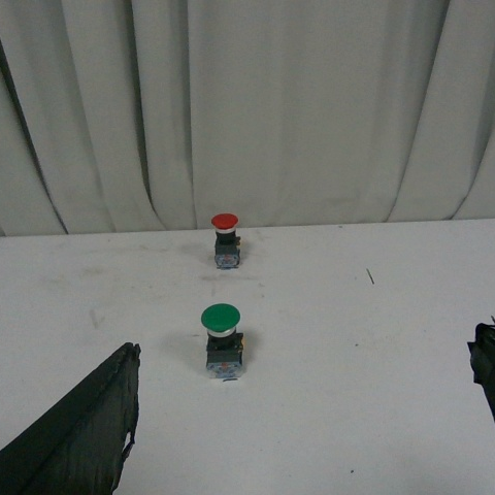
Prompt: Robot self-check: advance 460 millimeters in gripper direction; still short of the green-capped button seen at (223, 341)? (Y/N)
Response: N

Prompt: Sideways distance, fingertips to the green-capped button seen at (223, 341), in mm? Positive means right.
Response: -42

